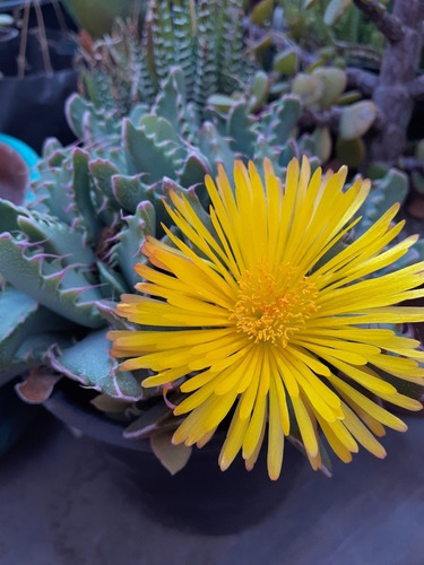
depth excess of the dark plastic pot at x=189, y=485 over the flower center at x=274, y=303 (mm): 34
the toothed succulent leaf at x=97, y=367 distance from lens (mm): 176
closest to lens, pixel x=261, y=215 or pixel x=414, y=467: pixel x=261, y=215
